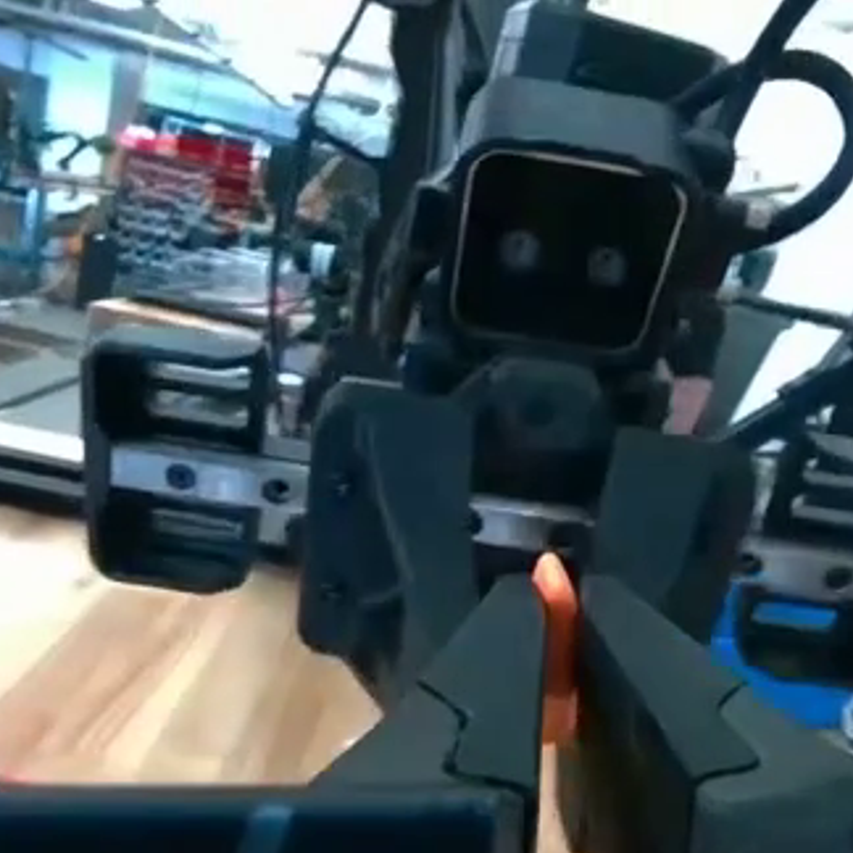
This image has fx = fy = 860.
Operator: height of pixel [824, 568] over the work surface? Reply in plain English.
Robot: Measured up from the work surface, pixel [824, 568] is at 8.0 in.
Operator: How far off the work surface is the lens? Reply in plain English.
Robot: The lens's height over the work surface is 10.0 in.
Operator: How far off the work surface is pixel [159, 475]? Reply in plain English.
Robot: Relative to the work surface, the height of pixel [159, 475] is 7.2 in.
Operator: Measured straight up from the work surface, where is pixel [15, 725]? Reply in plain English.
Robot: Pixel [15, 725] is 0.0 in above the work surface.
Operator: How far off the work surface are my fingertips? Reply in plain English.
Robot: The fingertips are 8.3 in off the work surface.
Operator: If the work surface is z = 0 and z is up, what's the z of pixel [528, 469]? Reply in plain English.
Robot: Measured up from the work surface, pixel [528, 469] is at 8.1 in.
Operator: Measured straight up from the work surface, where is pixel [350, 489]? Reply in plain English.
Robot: Measured up from the work surface, pixel [350, 489] is at 7.8 in.
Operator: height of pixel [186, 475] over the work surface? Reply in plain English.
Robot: Relative to the work surface, the height of pixel [186, 475] is 7.2 in.
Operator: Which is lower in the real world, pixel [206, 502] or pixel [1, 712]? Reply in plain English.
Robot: Of pixel [206, 502] and pixel [1, 712], pixel [1, 712] is lower.
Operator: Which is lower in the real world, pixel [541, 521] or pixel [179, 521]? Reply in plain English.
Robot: The one that's lower is pixel [179, 521].
